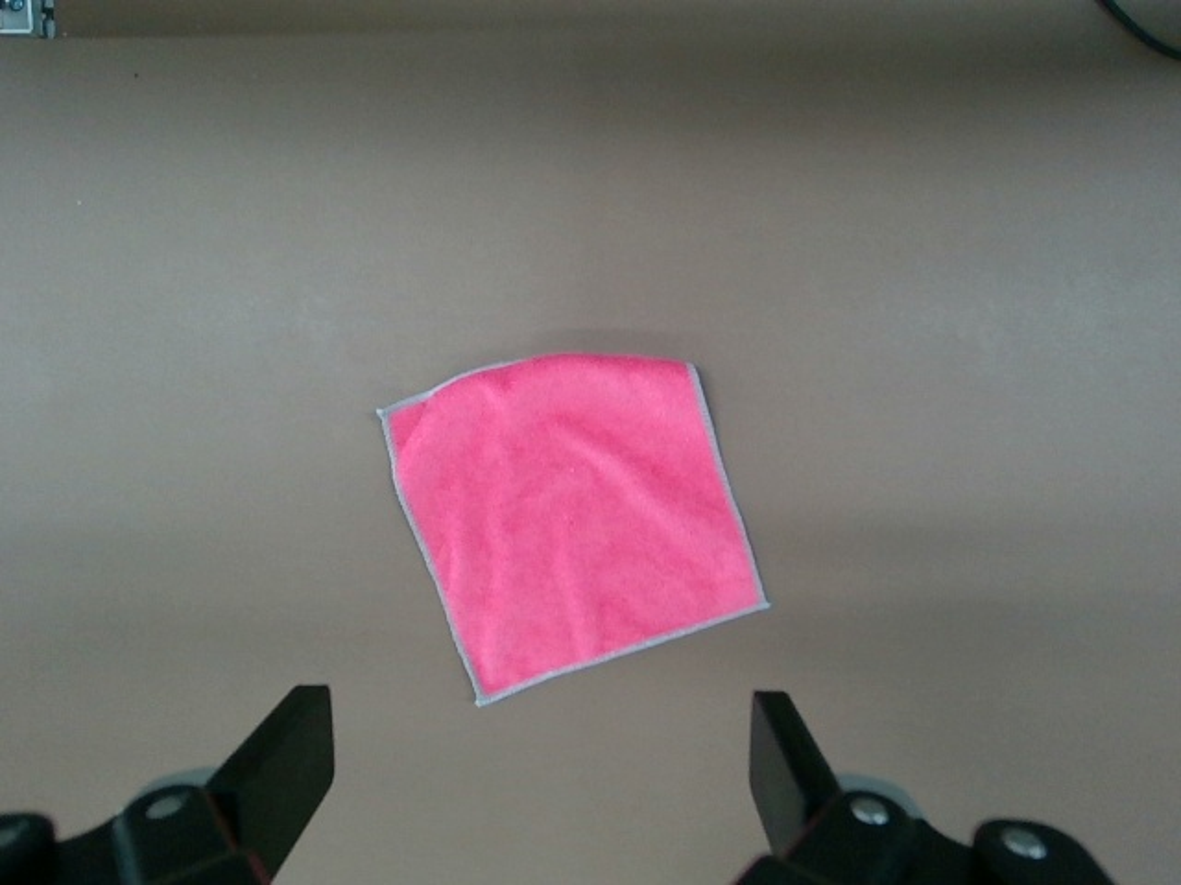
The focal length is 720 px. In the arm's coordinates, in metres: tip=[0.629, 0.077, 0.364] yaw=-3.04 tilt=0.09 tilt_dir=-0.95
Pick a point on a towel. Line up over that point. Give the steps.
Towel: at (563, 489)
Going straight down, the gripper lands at: (597, 506)
Gap right in the picture: about -0.026 m
Gap up in the picture: about 0.013 m
Picture right, in the arm's axes = (cos(yaw), sin(yaw)) = (cos(-3.04), sin(-3.04)) = (-0.995, -0.101)
Picture up, in the arm's axes = (-sin(yaw), cos(yaw)) = (0.101, -0.995)
Move = gap right * picture right + gap up * picture up = -0.026 * (-0.995, -0.101) + 0.013 * (0.101, -0.995) = (0.027, -0.010) m
New position = tip + move = (0.629, 0.077) + (0.027, -0.010) = (0.656, 0.067) m
Distance to move = sqrt(0.027^2 + (-0.010)^2) = 0.029 m
Lined up before the move (within 0.02 m)? 0.029 >= 0.02, so no
